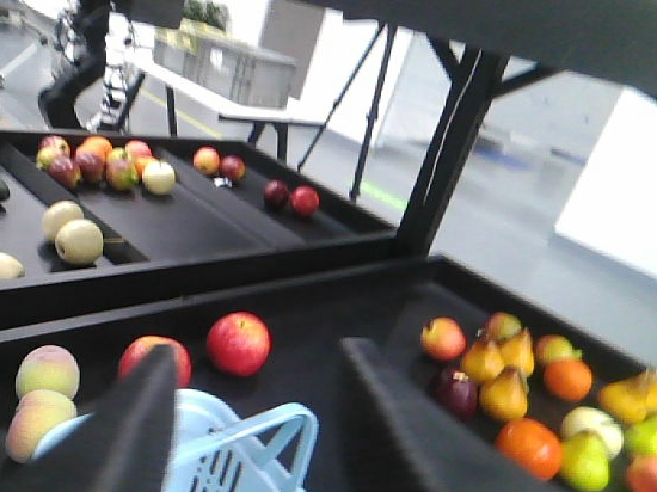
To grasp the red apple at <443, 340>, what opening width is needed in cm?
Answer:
7.5 centimeters
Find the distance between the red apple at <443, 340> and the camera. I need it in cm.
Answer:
106.5 centimeters
